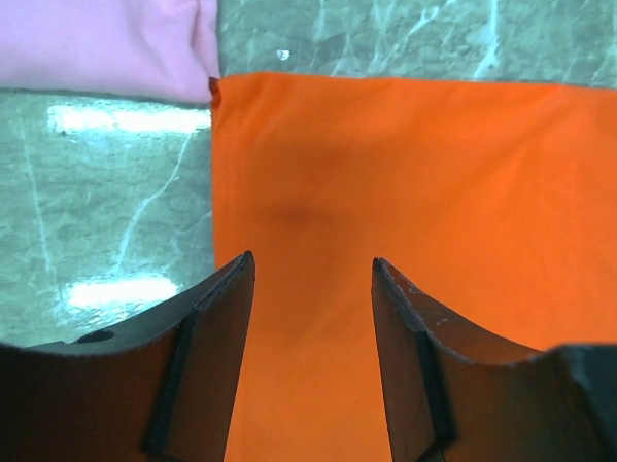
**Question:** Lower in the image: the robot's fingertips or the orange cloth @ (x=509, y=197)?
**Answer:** The robot's fingertips

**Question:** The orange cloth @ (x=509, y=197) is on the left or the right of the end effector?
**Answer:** Right

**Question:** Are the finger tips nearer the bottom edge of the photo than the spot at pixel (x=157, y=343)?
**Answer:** No

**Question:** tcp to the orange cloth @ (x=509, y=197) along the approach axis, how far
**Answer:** Roughly 12.0 centimetres

